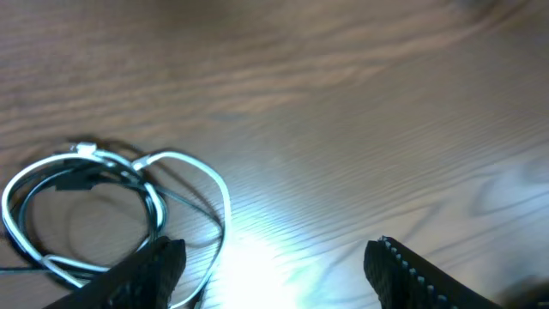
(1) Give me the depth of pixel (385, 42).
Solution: The depth of pixel (385, 42) is 30.7 cm.
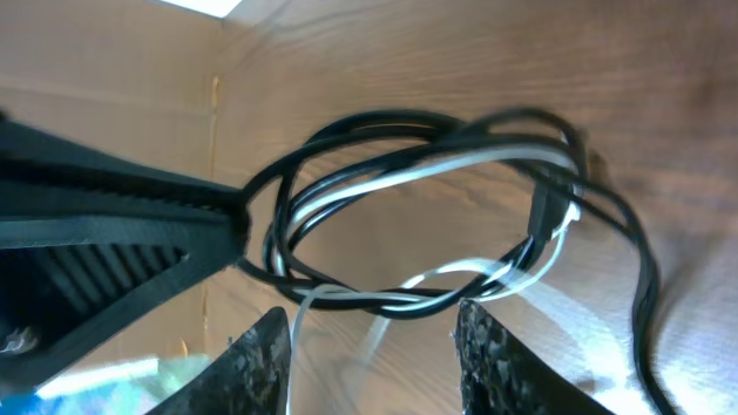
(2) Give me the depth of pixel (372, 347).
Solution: The depth of pixel (372, 347) is 40.0 cm.
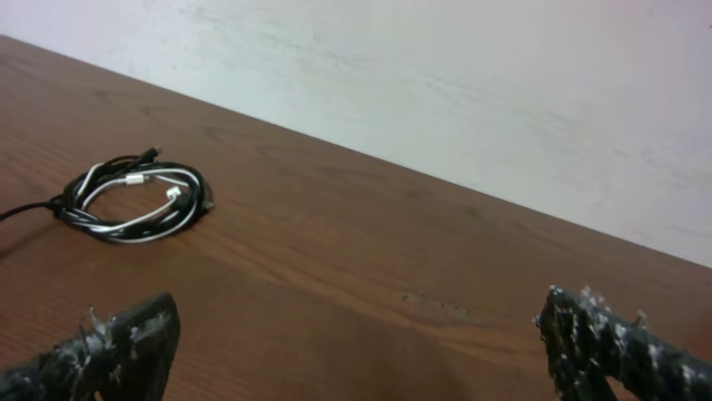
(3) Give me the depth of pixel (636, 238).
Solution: The depth of pixel (636, 238) is 58.6 cm.
